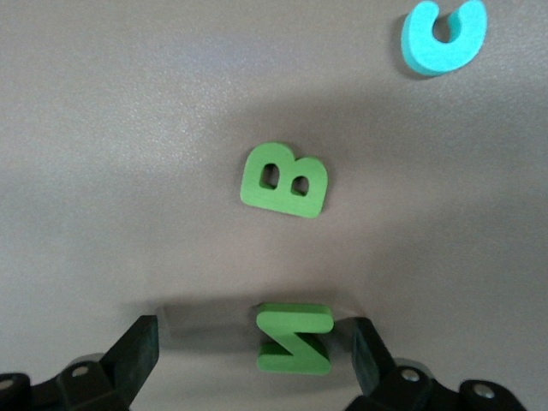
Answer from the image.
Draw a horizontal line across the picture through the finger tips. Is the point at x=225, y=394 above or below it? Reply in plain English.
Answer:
In the picture, the point at x=225, y=394 is below the finger tips.
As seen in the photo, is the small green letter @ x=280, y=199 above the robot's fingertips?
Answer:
Yes.
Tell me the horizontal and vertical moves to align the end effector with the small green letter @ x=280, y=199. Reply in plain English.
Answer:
1.2 cm to the right and 6.9 cm up, then it's aligned.
